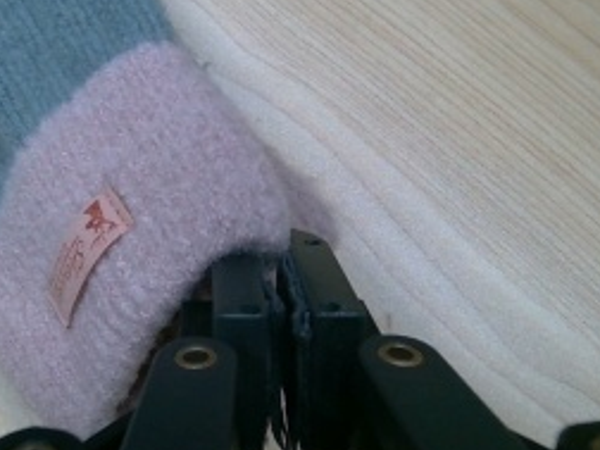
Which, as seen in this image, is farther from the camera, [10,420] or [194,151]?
[10,420]

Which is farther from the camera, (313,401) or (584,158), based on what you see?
(584,158)

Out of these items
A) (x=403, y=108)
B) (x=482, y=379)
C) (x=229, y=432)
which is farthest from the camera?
(x=403, y=108)

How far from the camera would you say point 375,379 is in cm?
6.8

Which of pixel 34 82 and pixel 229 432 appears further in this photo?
pixel 34 82

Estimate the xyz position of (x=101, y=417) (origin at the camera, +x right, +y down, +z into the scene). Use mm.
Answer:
(-40, 39, 98)

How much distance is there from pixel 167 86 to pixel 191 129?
20mm

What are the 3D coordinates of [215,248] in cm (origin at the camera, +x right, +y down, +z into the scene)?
(-1.6, 0.4, 9.6)

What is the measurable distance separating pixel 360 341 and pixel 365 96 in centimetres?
11.9

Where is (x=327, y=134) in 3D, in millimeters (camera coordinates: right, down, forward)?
(8, -30, 173)

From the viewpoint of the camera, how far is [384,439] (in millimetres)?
64

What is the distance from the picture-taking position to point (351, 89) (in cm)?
17.9

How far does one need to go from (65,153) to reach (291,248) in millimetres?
72

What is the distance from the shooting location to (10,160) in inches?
5.09

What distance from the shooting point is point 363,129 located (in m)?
0.176

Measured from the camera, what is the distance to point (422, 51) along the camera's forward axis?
18.8 centimetres

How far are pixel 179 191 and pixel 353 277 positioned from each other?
7.5 cm

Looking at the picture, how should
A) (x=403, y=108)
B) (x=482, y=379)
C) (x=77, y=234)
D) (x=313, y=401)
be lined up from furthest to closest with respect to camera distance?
1. (x=403, y=108)
2. (x=482, y=379)
3. (x=77, y=234)
4. (x=313, y=401)

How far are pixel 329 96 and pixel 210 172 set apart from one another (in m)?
0.085

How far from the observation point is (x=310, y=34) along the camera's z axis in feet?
0.600

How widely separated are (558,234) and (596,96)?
0.053 m

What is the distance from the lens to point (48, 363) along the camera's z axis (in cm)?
10.4

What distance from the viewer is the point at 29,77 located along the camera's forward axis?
13.3 cm
